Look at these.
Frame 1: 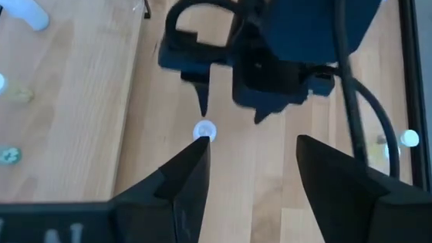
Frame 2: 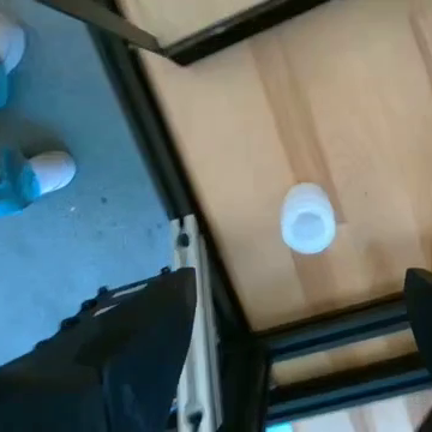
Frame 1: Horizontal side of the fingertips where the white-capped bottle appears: left
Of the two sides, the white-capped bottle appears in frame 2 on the right.
